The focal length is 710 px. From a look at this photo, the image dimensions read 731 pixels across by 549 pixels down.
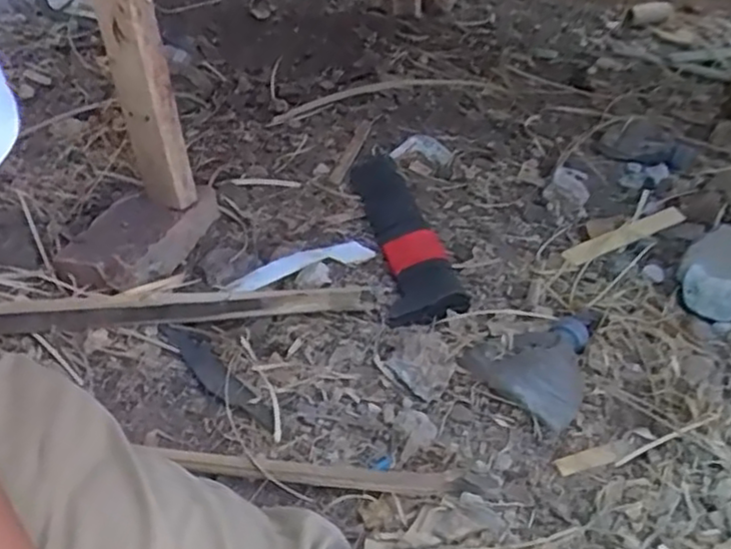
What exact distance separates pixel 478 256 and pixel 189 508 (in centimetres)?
50.3

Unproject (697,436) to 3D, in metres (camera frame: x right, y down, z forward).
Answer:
(0.266, 0.130, 0.570)

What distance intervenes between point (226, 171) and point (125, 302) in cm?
26.6

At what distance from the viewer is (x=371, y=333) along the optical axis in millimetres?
659

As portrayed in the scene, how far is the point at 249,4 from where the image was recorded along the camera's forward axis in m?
1.319

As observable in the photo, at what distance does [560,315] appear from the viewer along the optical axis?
689 millimetres

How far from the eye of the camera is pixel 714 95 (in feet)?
3.840

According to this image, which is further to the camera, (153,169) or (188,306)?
(153,169)

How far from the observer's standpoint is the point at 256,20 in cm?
124.2

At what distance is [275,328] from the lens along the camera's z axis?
0.669 meters

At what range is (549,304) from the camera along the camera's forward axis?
717mm

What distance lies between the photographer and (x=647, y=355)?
64.8 cm

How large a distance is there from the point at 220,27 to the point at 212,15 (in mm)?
28

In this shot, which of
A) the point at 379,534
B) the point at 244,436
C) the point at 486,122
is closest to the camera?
the point at 379,534

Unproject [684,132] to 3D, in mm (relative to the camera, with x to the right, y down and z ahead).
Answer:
(478, -212, 1065)

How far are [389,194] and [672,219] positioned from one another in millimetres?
343

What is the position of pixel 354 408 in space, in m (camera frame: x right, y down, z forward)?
(-0.009, 0.111, 0.590)

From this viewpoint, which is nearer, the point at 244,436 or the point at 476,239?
the point at 244,436

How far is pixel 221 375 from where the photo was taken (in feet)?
1.978

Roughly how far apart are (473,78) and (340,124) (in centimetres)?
25.9

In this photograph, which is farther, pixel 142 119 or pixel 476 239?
pixel 476 239

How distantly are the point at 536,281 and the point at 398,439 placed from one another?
10.26 inches

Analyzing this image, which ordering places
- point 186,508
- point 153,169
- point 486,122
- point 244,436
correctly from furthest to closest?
1. point 486,122
2. point 153,169
3. point 244,436
4. point 186,508
